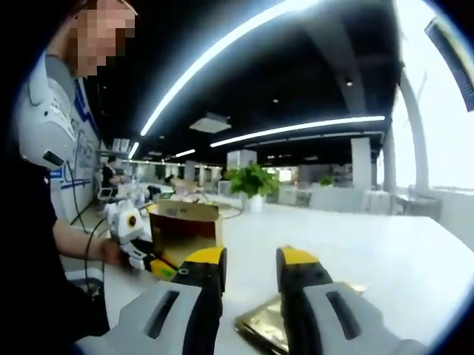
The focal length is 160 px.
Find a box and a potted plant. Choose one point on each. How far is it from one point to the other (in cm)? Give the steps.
Box: pixel (185, 227), depth ≈ 21.7 cm
Potted plant: pixel (252, 181), depth ≈ 98.0 cm
Offset across the image ≈ 13.1 cm
Depth offset = 98.0 − 21.7 = 76.3 cm
Straight-line distance = √(offset across the image² + depth offset²) = √(13.1² + 76.3²) = 77.4 cm
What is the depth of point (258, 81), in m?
2.56
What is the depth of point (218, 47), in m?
1.42
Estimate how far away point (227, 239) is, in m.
0.53
